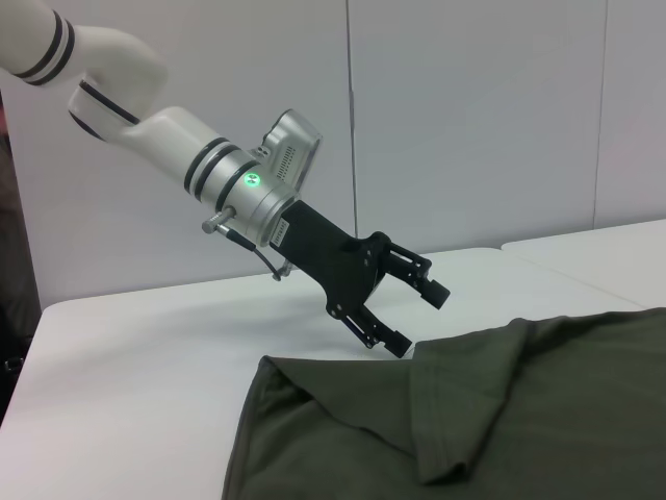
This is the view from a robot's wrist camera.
Question: What's farther from the viewpoint: point (x=177, y=240) or point (x=439, y=367)?
Answer: point (x=177, y=240)

Question: Checking: how far is the folded sleeve at (x=467, y=406) from my camera right now? No need to be exact. Spell it out.
Answer: forty-seven centimetres

Question: Compute the depth of point (x=516, y=350) in camera coordinates. No need to be exact. Spell it out.
Answer: fifty-six centimetres

Question: How far is point (x=329, y=150) from where the picture was taken? No need to be exact. Spell it out.
Answer: eighty-four centimetres

